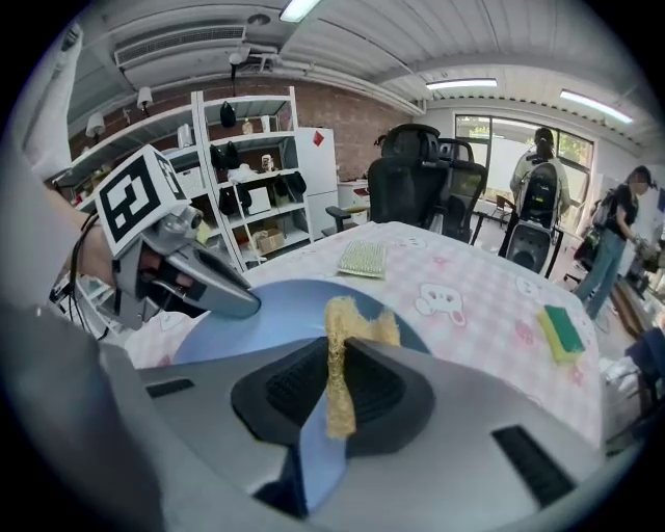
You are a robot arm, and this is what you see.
Query: Estimate depth: the plate at [271, 316]. A rough figure will do.
Result: 0.16 m from the camera.
Query: Quick one: depth of the spot at [370, 129]? A rough figure will do.
Result: Somewhere near 2.68 m.
Query: Is it the sponge at [360, 325] or the spot at [400, 228] that's closer to the camera?
Result: Should be the sponge at [360, 325].
